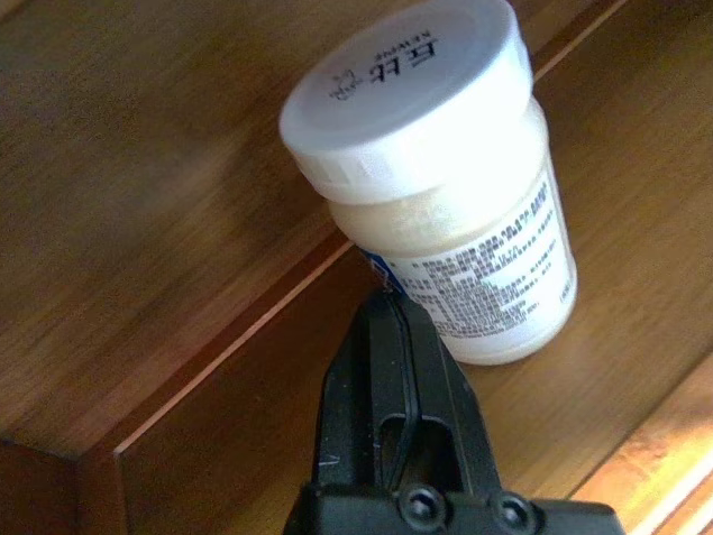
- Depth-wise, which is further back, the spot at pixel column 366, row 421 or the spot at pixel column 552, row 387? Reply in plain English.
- It's the spot at pixel column 552, row 387.
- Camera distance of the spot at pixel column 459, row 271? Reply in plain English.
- I'd estimate 9 cm.
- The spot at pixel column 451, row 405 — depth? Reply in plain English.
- Close to 7 cm.
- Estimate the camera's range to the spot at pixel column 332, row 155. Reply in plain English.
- 8 cm, roughly.
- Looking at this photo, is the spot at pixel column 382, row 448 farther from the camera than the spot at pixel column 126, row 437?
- No
